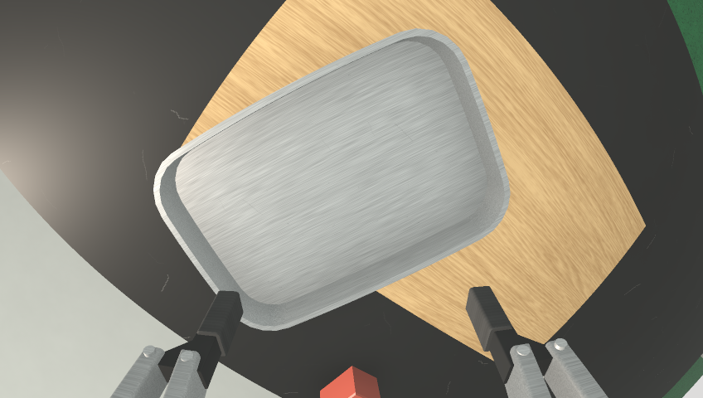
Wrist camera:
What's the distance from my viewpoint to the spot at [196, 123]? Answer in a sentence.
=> It's roughly 233 mm from the lens.
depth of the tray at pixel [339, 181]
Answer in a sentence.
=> The tray at pixel [339, 181] sits about 255 mm away.
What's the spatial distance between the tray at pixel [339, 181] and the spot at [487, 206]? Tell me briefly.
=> Somewhere around 119 mm.
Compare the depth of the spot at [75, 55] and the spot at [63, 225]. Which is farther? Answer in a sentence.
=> The spot at [63, 225] is further.
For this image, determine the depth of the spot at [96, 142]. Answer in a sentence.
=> It's 228 mm away.
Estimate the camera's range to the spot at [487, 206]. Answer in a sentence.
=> It's roughly 262 mm from the lens.
